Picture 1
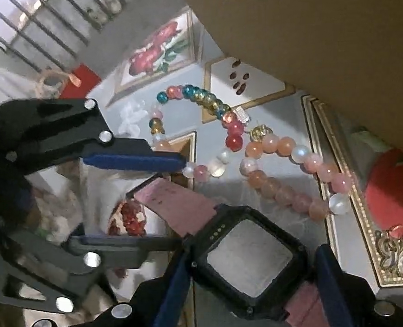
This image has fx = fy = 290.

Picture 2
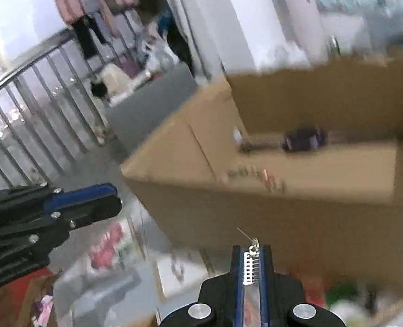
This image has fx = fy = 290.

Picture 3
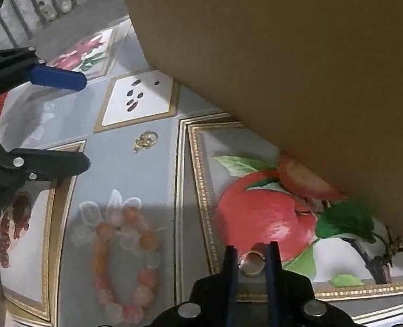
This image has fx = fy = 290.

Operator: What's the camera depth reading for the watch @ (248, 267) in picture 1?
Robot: 10.5 centimetres
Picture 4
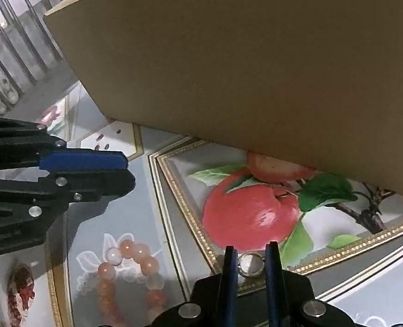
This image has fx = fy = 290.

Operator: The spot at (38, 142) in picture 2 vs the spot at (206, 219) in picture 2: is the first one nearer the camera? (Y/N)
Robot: N
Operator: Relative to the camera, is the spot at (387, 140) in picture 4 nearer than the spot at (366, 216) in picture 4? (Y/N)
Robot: Y
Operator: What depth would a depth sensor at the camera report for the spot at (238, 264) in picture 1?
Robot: 10.7 centimetres
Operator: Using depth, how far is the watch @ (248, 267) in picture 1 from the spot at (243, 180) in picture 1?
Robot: 5.7 centimetres
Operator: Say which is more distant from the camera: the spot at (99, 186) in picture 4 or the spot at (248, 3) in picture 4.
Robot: The spot at (99, 186) in picture 4
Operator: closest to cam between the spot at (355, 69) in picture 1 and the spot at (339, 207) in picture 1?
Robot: The spot at (355, 69) in picture 1
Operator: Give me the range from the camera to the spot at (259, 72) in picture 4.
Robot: 11.1 centimetres
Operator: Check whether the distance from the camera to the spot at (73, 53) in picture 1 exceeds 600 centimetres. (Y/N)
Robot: N
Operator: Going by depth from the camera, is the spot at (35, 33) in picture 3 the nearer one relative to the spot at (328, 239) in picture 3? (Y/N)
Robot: N
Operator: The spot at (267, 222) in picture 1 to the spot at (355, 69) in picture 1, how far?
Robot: 7.3 centimetres
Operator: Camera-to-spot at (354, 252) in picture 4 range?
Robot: 11.1 centimetres
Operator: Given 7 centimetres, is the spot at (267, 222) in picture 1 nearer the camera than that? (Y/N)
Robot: N
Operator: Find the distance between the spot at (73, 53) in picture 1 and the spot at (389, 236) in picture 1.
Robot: 297.3 centimetres
